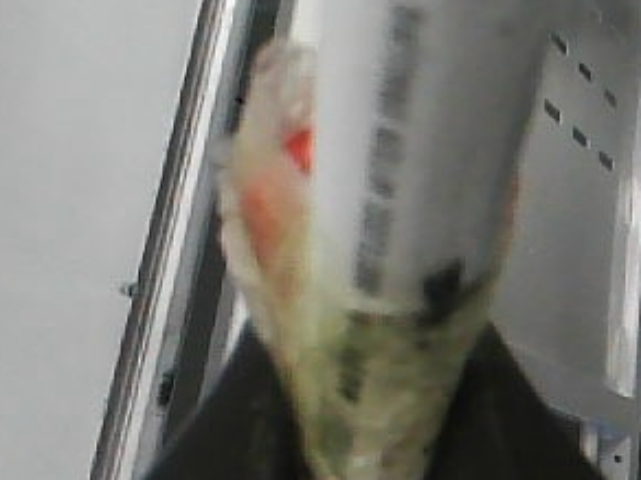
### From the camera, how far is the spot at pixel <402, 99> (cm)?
6.5 centimetres.

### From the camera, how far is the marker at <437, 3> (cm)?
5.8 centimetres.

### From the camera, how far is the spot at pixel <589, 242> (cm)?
61.7 centimetres.

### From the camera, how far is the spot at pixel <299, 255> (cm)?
8.6 centimetres.

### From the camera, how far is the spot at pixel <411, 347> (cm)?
8.5 centimetres.

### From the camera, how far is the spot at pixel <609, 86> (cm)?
64.4 centimetres.

